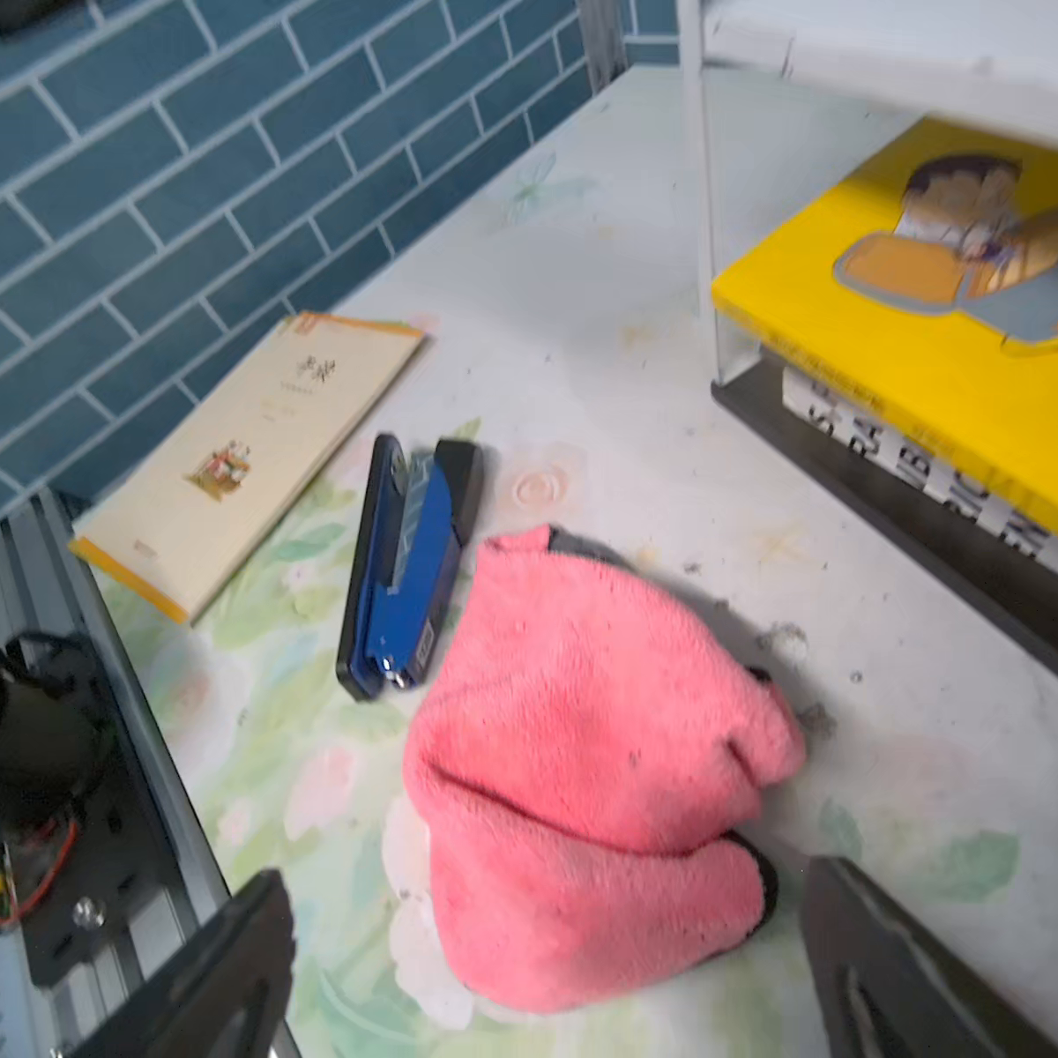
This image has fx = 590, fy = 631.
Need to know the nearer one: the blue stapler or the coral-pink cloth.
the coral-pink cloth
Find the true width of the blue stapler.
5.3 centimeters
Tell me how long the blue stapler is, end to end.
12.4 centimeters
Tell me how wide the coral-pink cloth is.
12.8 centimeters
